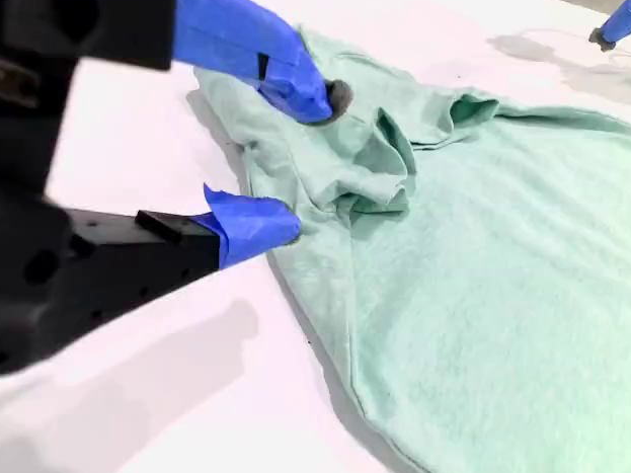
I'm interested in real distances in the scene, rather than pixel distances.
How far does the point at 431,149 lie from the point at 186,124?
135 millimetres

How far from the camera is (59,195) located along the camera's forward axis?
193mm

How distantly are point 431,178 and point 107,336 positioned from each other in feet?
0.52

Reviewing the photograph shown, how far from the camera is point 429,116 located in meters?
0.25

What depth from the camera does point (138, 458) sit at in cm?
12.1

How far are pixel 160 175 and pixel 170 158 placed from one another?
0.050 ft

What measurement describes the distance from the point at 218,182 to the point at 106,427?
0.385ft

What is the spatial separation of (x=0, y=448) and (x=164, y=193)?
11.3 cm

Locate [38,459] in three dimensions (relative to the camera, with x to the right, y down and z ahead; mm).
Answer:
(-70, 62, 120)

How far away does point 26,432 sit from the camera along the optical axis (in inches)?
4.90

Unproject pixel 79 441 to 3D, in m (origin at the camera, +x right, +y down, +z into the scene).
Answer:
(-0.062, 0.059, 0.124)

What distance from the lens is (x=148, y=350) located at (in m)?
0.14

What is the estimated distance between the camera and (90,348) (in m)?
0.14

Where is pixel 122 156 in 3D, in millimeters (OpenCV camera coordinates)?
(-92, -43, 217)

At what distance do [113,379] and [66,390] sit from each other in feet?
0.04

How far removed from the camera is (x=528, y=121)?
0.861 ft

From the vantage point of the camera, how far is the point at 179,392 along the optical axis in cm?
13.4

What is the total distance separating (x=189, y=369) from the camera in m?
0.14
